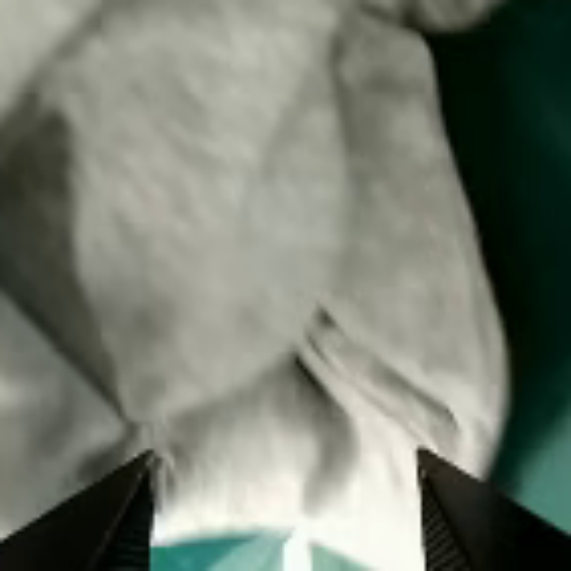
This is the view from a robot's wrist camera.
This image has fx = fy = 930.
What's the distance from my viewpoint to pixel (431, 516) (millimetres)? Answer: 148
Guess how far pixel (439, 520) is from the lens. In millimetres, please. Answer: 144
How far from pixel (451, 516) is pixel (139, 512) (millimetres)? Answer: 50
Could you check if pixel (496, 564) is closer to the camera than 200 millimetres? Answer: Yes
